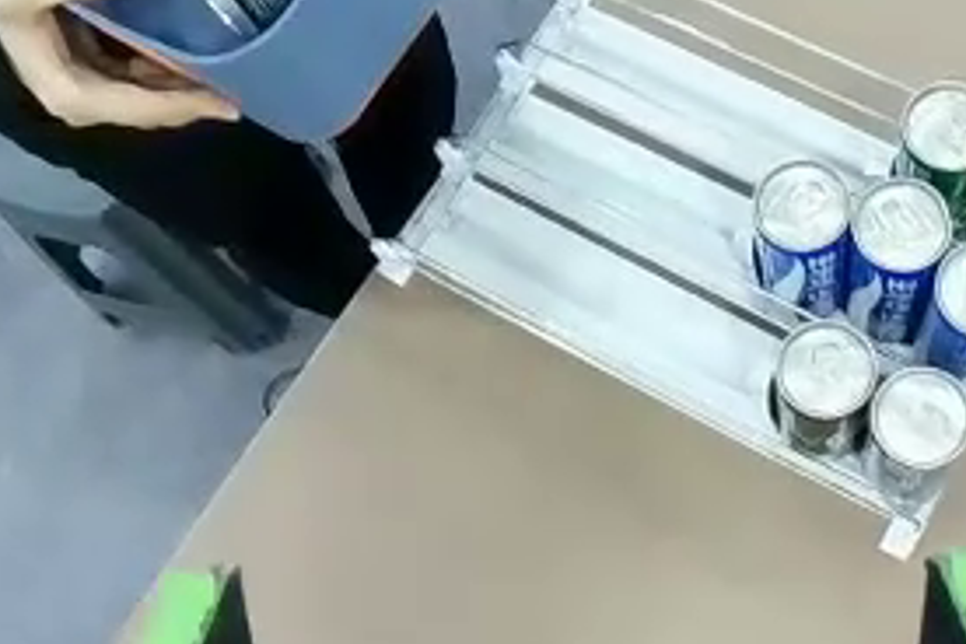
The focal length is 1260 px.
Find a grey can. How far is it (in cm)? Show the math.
Location: (831, 372)
Opposite edges: (776, 380), (869, 398)
Size in the image = √((869 - 776)² + (398 - 380)²) = 95 px
Physical size ≈ 4.8 cm
Distance from the camera = focal length × physical size / size in the image = 1260 × 4.8 / 95 = 63.7 cm
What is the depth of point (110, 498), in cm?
172.2
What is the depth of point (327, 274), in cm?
129.1
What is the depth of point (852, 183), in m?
0.788
